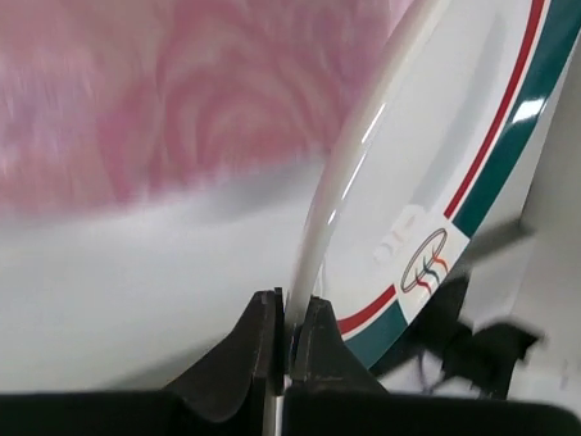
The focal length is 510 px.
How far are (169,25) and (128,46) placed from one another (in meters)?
0.03

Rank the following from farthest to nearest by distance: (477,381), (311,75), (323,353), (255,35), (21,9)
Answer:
(477,381)
(311,75)
(255,35)
(21,9)
(323,353)

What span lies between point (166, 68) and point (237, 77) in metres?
0.05

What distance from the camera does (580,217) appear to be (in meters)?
0.72

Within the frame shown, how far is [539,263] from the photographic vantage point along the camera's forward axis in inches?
31.04

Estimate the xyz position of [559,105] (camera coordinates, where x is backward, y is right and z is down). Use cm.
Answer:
(-71.8, 38.8, -16.2)

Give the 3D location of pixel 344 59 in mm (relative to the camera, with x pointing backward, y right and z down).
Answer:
(-373, 40, -115)

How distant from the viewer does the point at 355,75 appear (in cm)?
38.8

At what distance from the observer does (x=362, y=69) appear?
0.39m

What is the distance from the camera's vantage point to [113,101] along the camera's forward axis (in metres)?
0.28

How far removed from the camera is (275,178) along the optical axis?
394mm

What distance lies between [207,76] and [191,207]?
0.09 m

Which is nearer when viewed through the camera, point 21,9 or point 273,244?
point 21,9

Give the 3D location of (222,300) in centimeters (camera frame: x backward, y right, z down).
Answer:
(-41.1, -5.5, 6.8)

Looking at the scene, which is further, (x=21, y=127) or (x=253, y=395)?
(x=21, y=127)

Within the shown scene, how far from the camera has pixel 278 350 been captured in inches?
4.49

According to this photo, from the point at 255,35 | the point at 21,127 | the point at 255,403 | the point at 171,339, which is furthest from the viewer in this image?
the point at 171,339

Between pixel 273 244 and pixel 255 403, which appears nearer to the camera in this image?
pixel 255 403

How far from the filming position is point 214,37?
29.9 cm

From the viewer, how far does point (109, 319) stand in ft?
1.14

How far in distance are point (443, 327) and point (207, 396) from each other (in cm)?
55.7

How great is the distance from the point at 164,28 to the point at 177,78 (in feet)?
0.09

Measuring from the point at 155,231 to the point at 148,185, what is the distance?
35 mm
